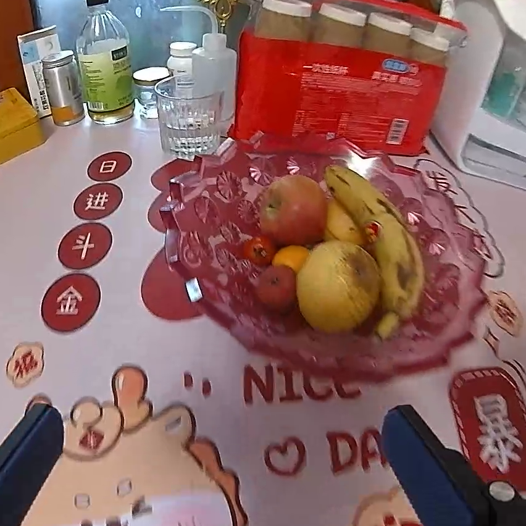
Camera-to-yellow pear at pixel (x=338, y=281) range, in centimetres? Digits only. 25.4
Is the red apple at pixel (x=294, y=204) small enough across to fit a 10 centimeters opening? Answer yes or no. yes
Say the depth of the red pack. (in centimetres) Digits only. 34.8
